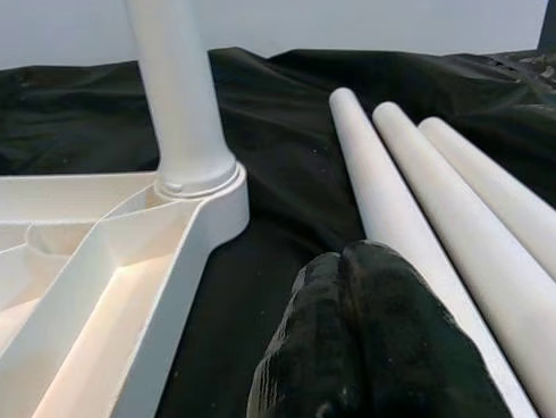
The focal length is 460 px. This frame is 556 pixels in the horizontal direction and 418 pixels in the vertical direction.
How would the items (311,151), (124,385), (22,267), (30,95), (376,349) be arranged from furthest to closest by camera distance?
(30,95), (311,151), (22,267), (124,385), (376,349)

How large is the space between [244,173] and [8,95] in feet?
1.151

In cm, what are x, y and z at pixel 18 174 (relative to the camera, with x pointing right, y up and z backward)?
(-20.3, 2.7, -37.4)

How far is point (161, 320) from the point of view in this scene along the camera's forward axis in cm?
19.8

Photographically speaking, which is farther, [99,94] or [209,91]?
[99,94]

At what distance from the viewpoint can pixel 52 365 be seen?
0.206 meters

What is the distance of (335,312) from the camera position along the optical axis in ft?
0.223

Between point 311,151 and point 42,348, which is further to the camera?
point 311,151

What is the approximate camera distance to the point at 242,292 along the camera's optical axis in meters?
0.253

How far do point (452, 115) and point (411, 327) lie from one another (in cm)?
39.3

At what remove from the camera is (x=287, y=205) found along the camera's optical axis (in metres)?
0.303

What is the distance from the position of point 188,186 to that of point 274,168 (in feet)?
0.293

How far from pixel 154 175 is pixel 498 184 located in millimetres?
210

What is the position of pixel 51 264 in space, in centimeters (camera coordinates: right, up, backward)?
(-12.0, -2.9, -25.2)

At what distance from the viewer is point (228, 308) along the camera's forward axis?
241 millimetres

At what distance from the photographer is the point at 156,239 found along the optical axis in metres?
0.267

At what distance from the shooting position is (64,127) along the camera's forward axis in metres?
0.440
